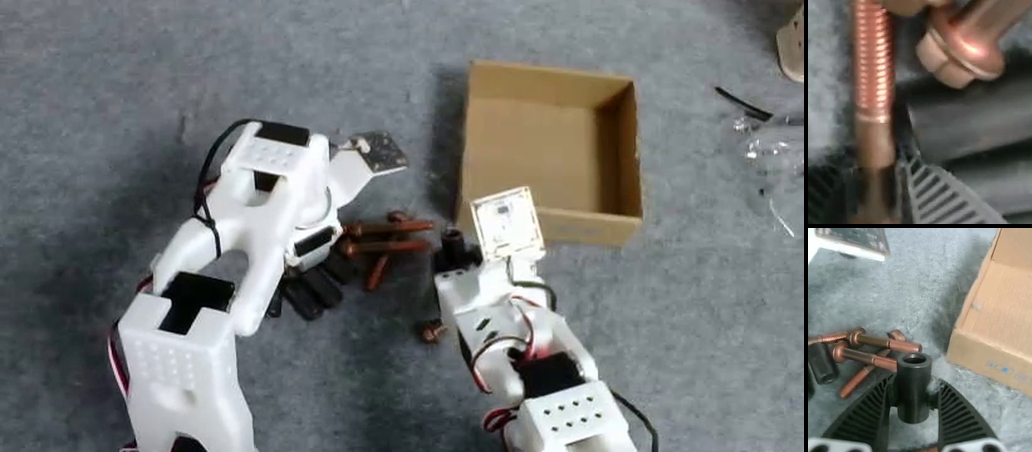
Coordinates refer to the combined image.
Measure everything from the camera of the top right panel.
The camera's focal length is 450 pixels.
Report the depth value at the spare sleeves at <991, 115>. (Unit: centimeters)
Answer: 9.1 cm.
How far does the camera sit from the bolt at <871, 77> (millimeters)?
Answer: 89 mm.
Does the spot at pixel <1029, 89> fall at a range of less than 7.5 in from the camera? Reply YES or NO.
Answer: YES.
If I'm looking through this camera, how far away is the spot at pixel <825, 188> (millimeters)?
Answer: 102 mm.
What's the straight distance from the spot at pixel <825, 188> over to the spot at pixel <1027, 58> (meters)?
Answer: 0.053 m.
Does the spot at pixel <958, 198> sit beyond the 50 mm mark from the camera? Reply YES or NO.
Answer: YES.
